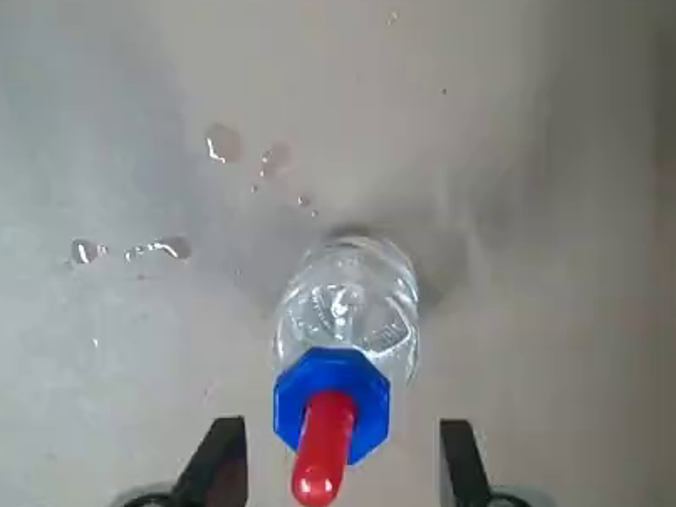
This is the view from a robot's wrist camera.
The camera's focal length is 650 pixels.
From where this photo was taken, how far away is the surface at (393, 37)? No need to be exact. Say it as you would aloud. Answer: Two hundred sixty-four millimetres.
Distance of the surface at (472, 400) from the lens? No need to be exact. Say it as you would aloud. Answer: Three hundred eight millimetres.
which is deeper the surface at (420, 462) or the surface at (336, 266) Answer: The surface at (420, 462).
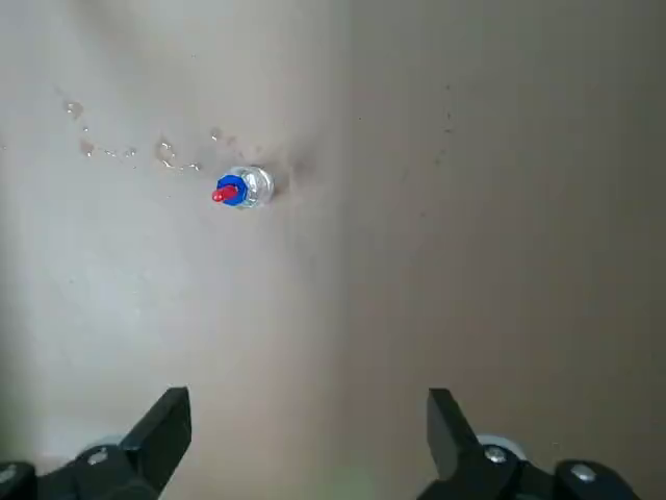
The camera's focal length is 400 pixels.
From where this photo was taken, how far away is the surface at (96, 313)? No need to be exact. Say it as you would aloud. Answer: Six hundred thirty-two millimetres.
Distance of the surface at (376, 26) from the lens? No need to be exact. Say it as you would aloud. Answer: Five hundred twenty millimetres.
which is deeper the surface at (455, 445) or the surface at (340, 384) Answer: The surface at (340, 384).
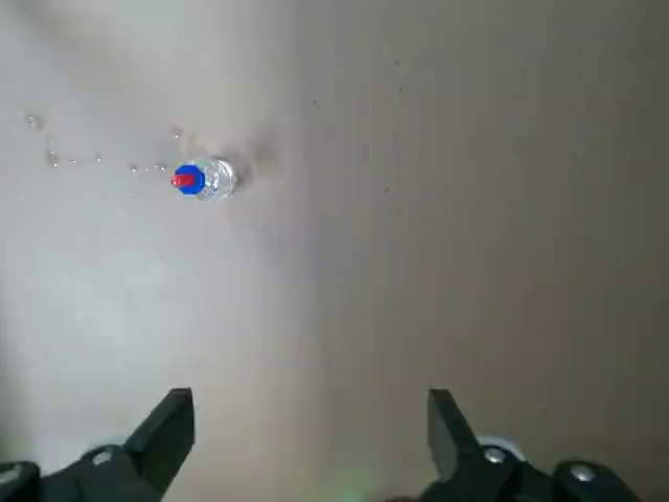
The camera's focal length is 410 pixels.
From where this photo was taken, how far away is the surface at (583, 45)? No need to be exact. Say it as you would aloud. Answer: Five hundred twenty-two millimetres.
Distance of the surface at (313, 110) from the lens? No need to be exact. Say it as you would aloud. Answer: Five hundred fifty-seven millimetres.
which is deeper the surface at (96, 454) or the surface at (614, 432) Answer: The surface at (614, 432).
